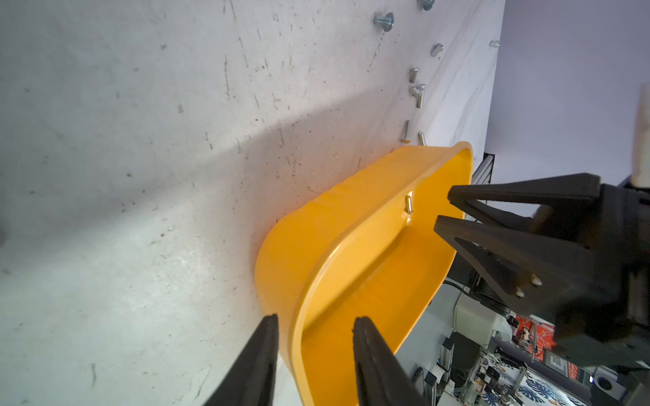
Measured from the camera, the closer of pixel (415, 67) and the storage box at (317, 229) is the storage box at (317, 229).
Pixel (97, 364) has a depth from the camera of 11.4 cm.
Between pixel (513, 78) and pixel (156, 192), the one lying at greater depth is pixel (513, 78).
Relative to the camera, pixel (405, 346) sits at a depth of 46.9 cm.
